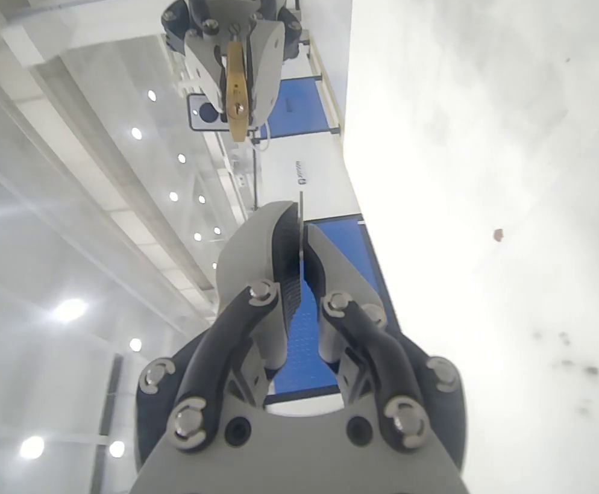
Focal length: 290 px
direct distance the point at (124,246)–the lock seen at (235,93): 5.5 m
camera range to the point at (322,193): 3.0 m
Distance (the point at (35,161), the point at (129,230)): 1.6 m
the point at (358,210) range from camera: 2.9 m
camera-to-point at (124,246) distance: 4.8 m
the point at (560,231) depth from viewpoint: 0.2 m
the lock seen at (235,93) or the point at (416,68) farther away: The point at (416,68)
